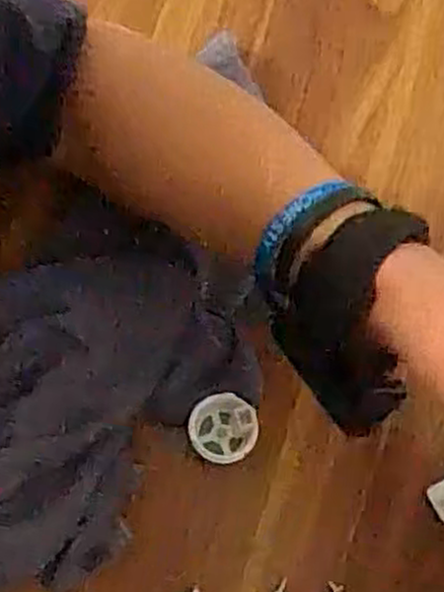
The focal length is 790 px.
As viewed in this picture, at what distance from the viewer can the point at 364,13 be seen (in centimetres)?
51.3

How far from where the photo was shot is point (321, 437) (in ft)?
1.34

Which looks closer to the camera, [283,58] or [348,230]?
[348,230]

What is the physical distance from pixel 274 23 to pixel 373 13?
6.0 cm

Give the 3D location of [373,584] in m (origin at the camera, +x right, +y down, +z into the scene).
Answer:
(0.080, 0.151, 0.396)

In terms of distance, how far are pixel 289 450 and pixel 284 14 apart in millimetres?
276

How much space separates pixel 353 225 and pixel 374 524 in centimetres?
16.6

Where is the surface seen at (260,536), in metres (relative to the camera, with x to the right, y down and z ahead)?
(0.020, 0.124, 0.394)

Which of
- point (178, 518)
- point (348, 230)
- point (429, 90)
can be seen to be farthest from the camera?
point (429, 90)

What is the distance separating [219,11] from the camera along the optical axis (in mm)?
530

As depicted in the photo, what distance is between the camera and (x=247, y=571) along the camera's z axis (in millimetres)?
389

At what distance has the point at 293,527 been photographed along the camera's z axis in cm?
39.8

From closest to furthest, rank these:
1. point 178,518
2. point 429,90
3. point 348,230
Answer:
1. point 348,230
2. point 178,518
3. point 429,90

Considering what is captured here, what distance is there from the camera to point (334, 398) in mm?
368

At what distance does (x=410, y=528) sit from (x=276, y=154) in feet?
0.67

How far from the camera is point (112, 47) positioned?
0.38 meters

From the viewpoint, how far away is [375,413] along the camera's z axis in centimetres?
36.3

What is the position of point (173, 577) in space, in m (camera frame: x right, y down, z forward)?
(-0.025, 0.143, 0.386)

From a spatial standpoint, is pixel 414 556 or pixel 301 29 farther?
pixel 301 29

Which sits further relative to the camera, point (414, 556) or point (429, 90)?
point (429, 90)

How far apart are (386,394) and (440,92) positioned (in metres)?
0.22

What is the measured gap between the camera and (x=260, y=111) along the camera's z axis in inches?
15.13

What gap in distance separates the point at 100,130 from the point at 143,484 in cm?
17.1
